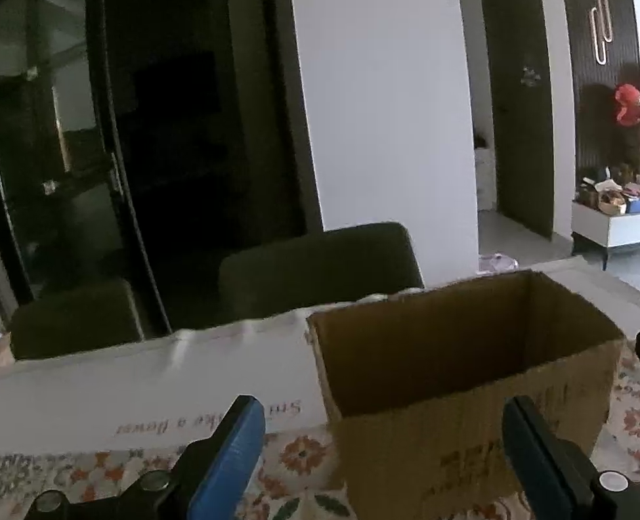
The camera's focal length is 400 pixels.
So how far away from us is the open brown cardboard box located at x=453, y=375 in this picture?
0.40 m, roughly.
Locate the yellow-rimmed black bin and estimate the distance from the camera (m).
No yellow-rimmed black bin in view, so I can't say.
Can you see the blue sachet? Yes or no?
no
